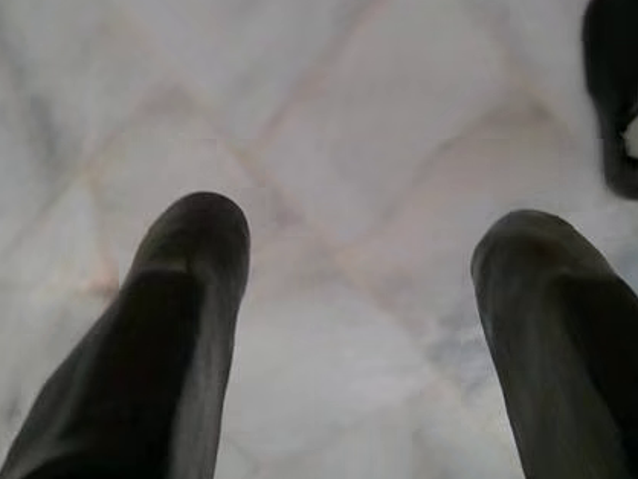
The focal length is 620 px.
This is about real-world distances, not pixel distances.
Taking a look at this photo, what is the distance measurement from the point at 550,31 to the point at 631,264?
0.773ft

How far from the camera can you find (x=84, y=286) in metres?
0.698

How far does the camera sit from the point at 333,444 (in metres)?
0.693

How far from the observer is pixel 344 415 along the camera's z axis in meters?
0.679

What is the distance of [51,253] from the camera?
697 mm

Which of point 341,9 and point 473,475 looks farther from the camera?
point 473,475

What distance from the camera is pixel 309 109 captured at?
59.7 centimetres

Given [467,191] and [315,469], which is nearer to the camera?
[467,191]

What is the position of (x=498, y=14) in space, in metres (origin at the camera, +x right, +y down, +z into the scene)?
(0.163, -0.205, 0.547)

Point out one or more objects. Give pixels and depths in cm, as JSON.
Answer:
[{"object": "marble floor", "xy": [330, 121], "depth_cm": 59.6}]

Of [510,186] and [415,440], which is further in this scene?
[415,440]

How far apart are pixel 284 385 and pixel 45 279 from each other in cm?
30.3

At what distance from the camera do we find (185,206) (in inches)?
3.82

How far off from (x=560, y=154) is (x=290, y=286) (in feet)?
0.975

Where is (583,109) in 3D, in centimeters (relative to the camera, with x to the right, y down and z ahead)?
(24.4, -12.0, 55.7)

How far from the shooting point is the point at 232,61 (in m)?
0.597

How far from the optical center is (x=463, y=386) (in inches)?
25.46

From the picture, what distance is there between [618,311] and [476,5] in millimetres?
539
